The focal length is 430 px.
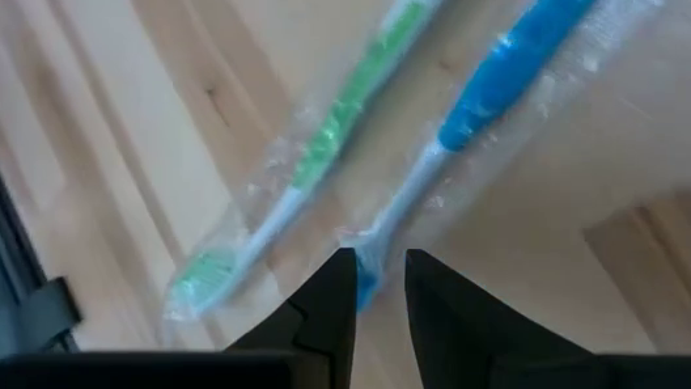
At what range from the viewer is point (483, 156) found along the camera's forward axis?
4.10 inches

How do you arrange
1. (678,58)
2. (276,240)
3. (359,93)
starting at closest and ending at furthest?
(678,58) → (359,93) → (276,240)

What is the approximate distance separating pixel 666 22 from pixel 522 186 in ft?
0.138

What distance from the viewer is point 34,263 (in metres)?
0.225

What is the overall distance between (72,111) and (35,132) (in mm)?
35

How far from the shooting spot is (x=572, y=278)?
9.9 centimetres

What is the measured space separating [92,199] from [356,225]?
5.31 inches

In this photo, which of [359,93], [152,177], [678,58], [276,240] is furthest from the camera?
[152,177]

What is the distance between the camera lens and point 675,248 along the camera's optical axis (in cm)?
8.8

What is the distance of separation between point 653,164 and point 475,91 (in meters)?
0.039

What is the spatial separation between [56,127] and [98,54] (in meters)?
0.048

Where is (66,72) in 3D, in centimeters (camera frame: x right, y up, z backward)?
(-12.4, 5.4, -18.5)

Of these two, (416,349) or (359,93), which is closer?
(416,349)

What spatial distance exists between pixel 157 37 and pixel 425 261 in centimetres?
12.7

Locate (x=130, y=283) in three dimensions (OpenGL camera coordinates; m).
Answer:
(-0.095, -0.039, -0.185)

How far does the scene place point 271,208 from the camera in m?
0.138

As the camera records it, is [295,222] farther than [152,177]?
No

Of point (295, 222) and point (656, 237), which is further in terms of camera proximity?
point (295, 222)

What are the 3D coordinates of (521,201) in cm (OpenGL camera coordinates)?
(4.2, -0.2, -10.2)

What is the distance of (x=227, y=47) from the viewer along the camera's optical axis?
0.454ft

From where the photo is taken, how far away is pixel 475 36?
0.101 metres

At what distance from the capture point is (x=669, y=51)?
0.084 meters

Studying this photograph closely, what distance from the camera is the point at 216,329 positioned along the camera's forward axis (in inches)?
6.36
